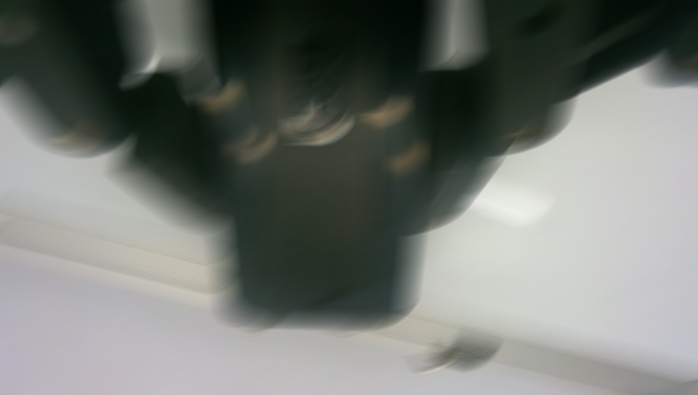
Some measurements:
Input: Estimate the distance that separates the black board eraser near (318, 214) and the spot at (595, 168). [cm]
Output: about 10.1 centimetres
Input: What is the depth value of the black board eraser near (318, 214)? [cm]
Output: about 8.3 centimetres
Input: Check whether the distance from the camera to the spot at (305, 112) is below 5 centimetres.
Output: no
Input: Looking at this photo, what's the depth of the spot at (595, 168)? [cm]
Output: about 12.2 centimetres
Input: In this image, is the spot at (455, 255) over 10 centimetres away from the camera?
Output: yes
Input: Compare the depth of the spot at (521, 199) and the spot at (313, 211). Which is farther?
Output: the spot at (521, 199)
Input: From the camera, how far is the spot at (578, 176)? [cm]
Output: about 12.3 centimetres
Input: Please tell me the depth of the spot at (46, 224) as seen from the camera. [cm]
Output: about 11.8 centimetres
